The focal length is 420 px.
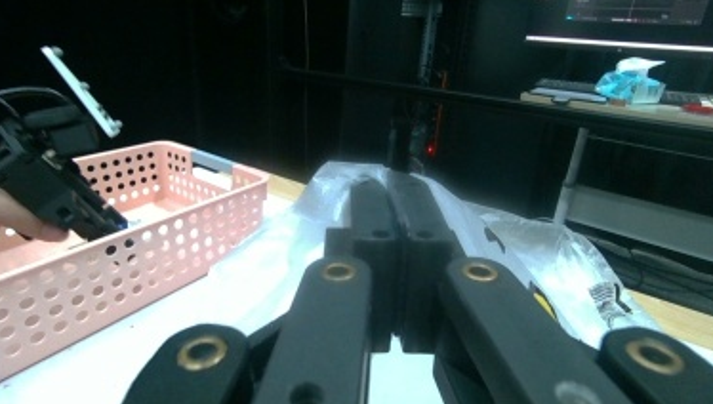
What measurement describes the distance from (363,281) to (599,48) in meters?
1.59

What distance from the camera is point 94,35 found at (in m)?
1.06

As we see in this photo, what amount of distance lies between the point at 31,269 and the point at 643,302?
0.54 meters

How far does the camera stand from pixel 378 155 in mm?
1738

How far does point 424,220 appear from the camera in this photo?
0.292 feet

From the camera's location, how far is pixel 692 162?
1583 mm

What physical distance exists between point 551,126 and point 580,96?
0.42m

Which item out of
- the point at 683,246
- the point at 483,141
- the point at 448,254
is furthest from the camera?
the point at 483,141

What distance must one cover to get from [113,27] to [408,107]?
4.365 ft

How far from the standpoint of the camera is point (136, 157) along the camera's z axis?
52.5 centimetres

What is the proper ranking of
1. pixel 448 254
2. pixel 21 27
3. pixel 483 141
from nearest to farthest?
pixel 448 254
pixel 21 27
pixel 483 141

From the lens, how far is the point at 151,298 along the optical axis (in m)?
0.37

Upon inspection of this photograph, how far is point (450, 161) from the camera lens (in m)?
2.04

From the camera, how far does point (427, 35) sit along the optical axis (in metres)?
1.99

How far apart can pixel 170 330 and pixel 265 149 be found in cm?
130.5

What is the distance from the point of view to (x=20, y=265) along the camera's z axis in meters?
0.41

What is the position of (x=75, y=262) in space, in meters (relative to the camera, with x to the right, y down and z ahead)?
(-0.204, 0.044, 0.298)

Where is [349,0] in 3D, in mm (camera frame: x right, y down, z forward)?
(-21, -657, 1336)

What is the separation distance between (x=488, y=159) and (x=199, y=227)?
1.64m

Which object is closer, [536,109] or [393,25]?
[536,109]

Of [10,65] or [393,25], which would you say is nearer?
[10,65]

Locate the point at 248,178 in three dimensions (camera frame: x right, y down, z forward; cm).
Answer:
(-11.8, -2.6, 45.6)

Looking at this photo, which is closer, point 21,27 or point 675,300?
point 21,27
